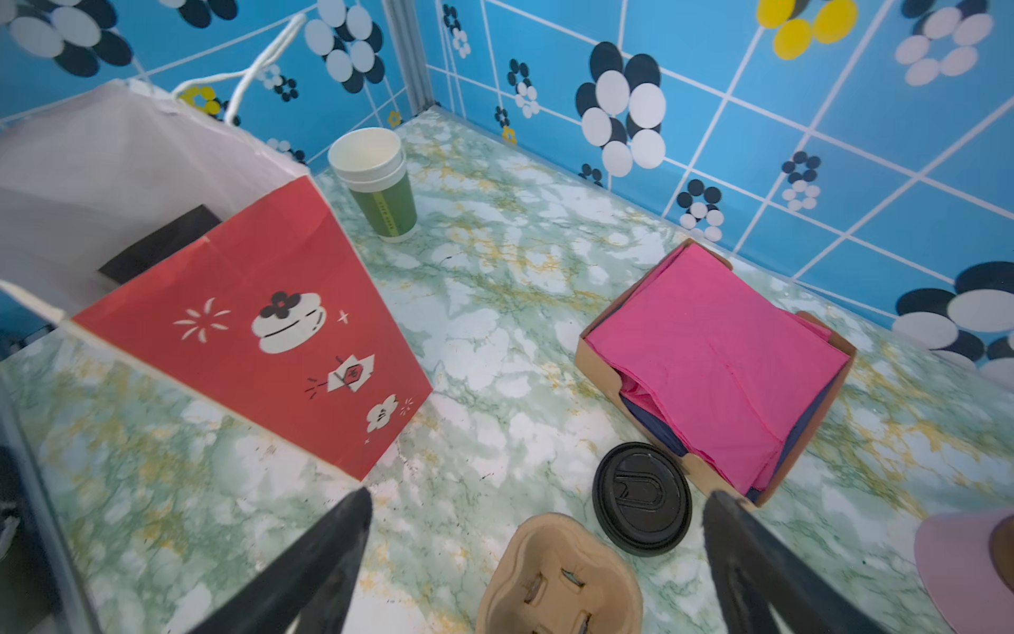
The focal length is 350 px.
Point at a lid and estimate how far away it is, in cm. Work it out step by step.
Location: (639, 490)
Opposite edges: (594, 509), (688, 488)
Size in the image = sqrt((688 - 594)^2 + (509 - 488)^2) = 96 px
True size: about 8.8 cm
Distance = focal length * true size / size in the image = 350 * 8.8 / 96 = 32.1 cm
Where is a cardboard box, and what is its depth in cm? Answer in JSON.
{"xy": [589, 362], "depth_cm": 38.7}
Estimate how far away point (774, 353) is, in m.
0.385
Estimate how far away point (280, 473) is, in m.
0.350
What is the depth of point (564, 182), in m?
0.617
